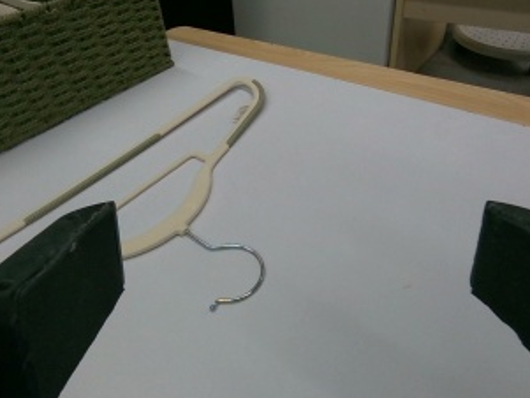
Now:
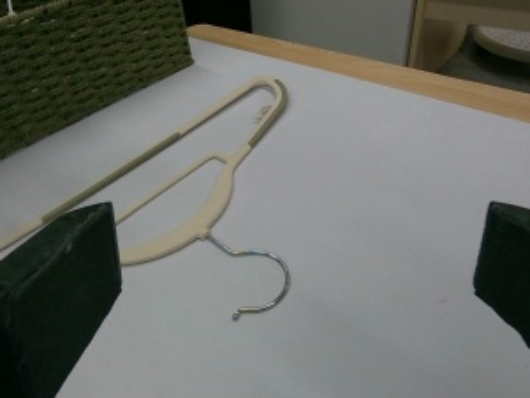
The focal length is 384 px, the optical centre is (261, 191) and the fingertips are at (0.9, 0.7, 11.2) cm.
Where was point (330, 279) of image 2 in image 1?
[304, 269]
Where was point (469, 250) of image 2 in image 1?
[455, 246]
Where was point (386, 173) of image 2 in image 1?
[361, 169]
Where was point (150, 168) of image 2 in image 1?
[131, 168]
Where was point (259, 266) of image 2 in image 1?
[236, 259]
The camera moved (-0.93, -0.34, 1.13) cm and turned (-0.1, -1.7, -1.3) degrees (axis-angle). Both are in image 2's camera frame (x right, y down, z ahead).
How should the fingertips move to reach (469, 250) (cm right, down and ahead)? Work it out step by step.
Same point in image 1: (455, 246)
Lens distortion: small
With the camera's turn undone = (455, 246) rotated by (0.1, 1.7, 1.3) degrees = (468, 251)
Disparity in x = 468 - 469 = -1 px, too small to triangulate
Estimated depth ~ 24.8 cm
Right of the camera = (x - centre x) * depth / focal length = (469 - 261) * 24.8 / 384 = 13.4 cm
Down from the camera = (y - centre y) * depth / focal length = (250 - 191) * 24.8 / 384 = 3.8 cm
Offset = (right, down, depth) - fingertips = (13.4, 3.8, 24.8) - (0.9, 0.7, 11.2) = (12.5, 3.1, 13.6) cm
If I closed now, would that point be between the fingertips? no
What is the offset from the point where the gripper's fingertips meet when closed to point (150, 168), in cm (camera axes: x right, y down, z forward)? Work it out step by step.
Same point in image 1: (131, 168)
Lens distortion: small
With the camera's turn undone = (131, 168) rotated by (0.1, 1.7, 1.3) degrees = (144, 165)
Disparity in x = 144 - 150 = -6 px, too small to triangulate
Estimated depth ~ 35.5 cm
Right of the camera = (x - centre x) * depth / focal length = (150 - 261) * 35.5 / 384 = -10.3 cm
Down from the camera = (y - centre y) * depth / focal length = (168 - 191) * 35.5 / 384 = -2.1 cm
Offset = (right, down, depth) - fingertips = (-10.3, -2.1, 35.5) - (0.9, 0.7, 11.2) = (-11.2, -2.8, 24.3) cm
If I closed now, would that point be between the fingertips? no
